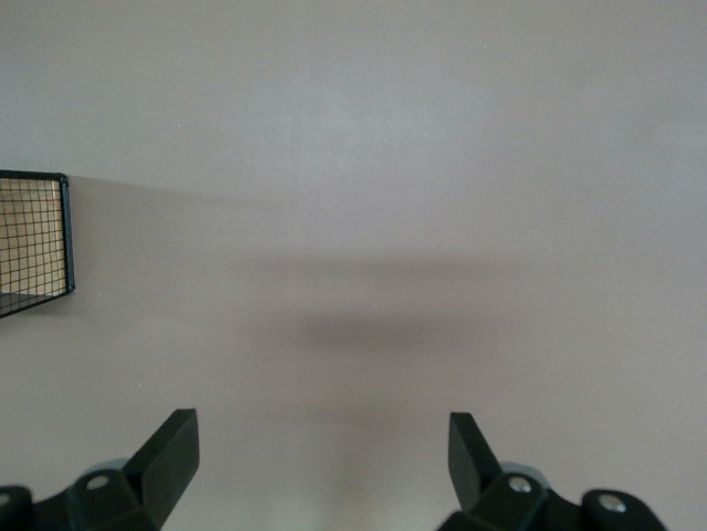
Question: Estimate the camera's range to the rack at (x=34, y=242). Tell me briefly.
Answer: 527mm, roughly.

Question: Estimate the camera's range to the spot at pixel (x=677, y=434). Tell me briefly.
Answer: 600mm, roughly.

Question: Estimate the camera's range to the spot at pixel (x=399, y=401). Tell me briefly.
Answer: 598mm, roughly.

